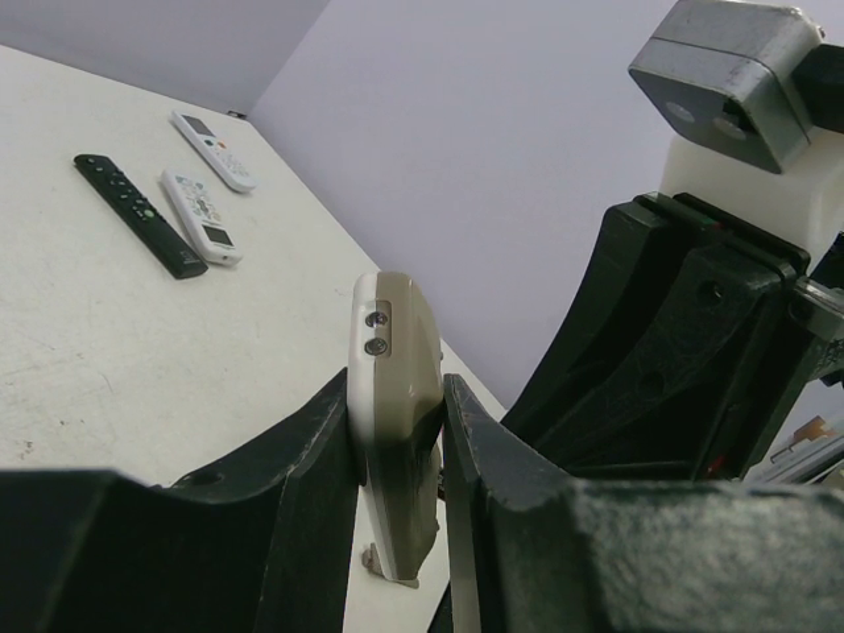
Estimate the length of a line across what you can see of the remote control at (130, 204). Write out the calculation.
Real size: about 15.5 cm
Edges: (84, 154), (195, 276)
Size in pixels = sqrt((195 - 84)^2 + (276 - 154)^2) = 165 px
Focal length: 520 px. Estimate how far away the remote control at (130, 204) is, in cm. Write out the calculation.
Distance = focal length * real size / size in pixels = 520 * 15.5 / 165 = 48.8 cm
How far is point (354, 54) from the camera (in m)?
0.866
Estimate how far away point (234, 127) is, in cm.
84.3
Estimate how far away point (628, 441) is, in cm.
17.7
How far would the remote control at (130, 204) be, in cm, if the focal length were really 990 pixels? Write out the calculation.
Distance = focal length * real size / size in pixels = 990 * 15.5 / 165 = 93.0 cm
